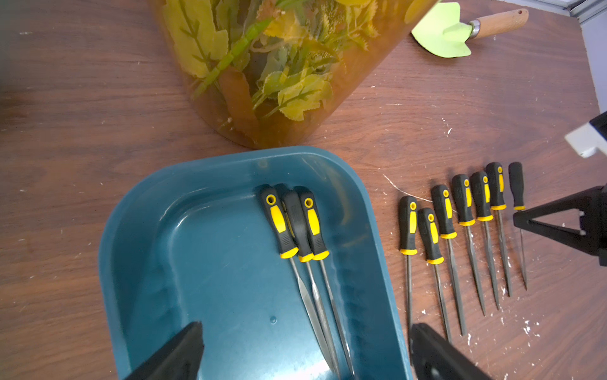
- Work out how far left or right the green trowel is from the claw.
- right: 198 mm
- what's the forward distance to the green trowel from the fingertips along the approach axis
- around 308 mm
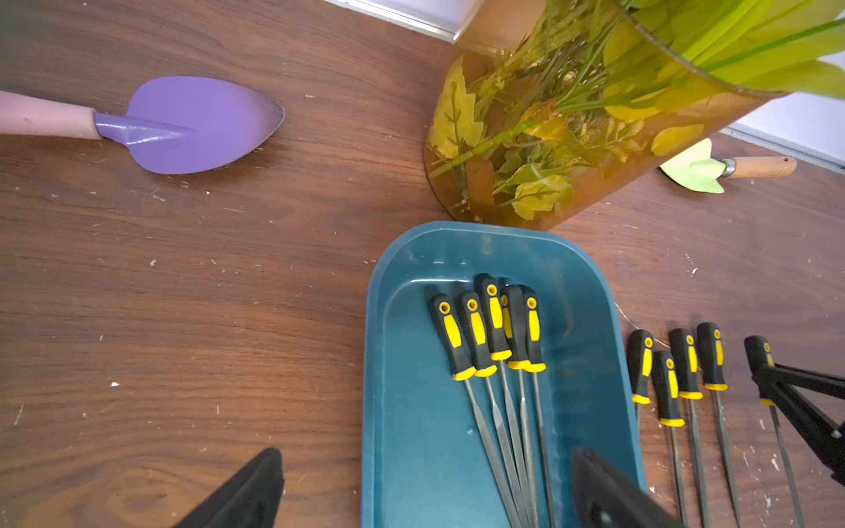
- Work out how far left or right the vase is from the claw.
- right: 75 mm
- what's the forward distance to the purple trowel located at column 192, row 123 from the fingertips along the approach axis
- around 176 mm
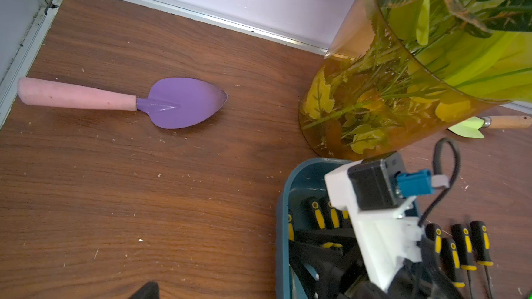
- Work out how far left or right the purple trowel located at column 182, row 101 is from the claw.
- left: 101 mm
- what's the forward distance to the purple trowel from the fingertips along the approach axis
- around 226 mm
